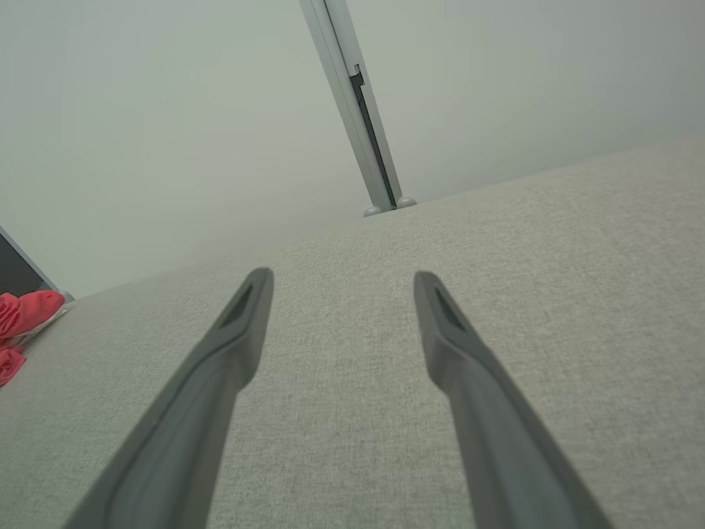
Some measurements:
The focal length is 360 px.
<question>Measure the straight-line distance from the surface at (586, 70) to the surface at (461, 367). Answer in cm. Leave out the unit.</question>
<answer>66.3</answer>
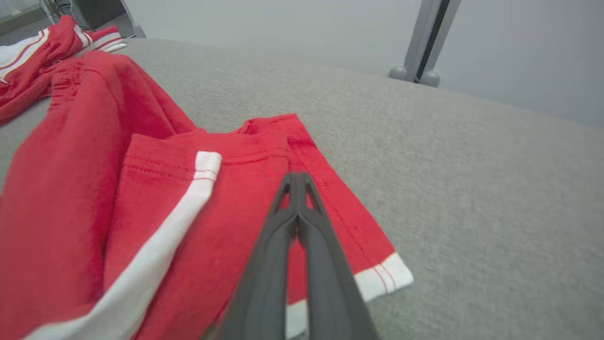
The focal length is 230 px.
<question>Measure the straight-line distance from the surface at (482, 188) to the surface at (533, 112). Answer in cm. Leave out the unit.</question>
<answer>15.8</answer>
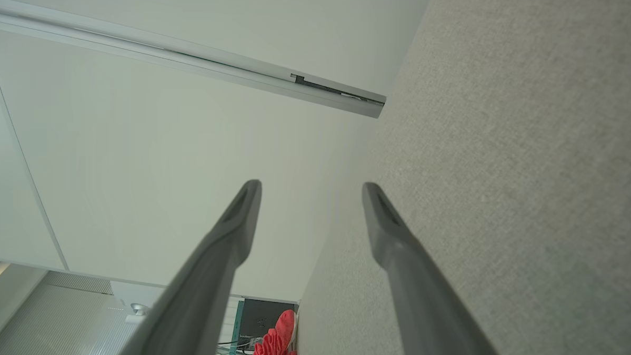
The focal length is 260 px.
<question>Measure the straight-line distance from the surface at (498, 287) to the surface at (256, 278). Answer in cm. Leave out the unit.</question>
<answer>110.9</answer>
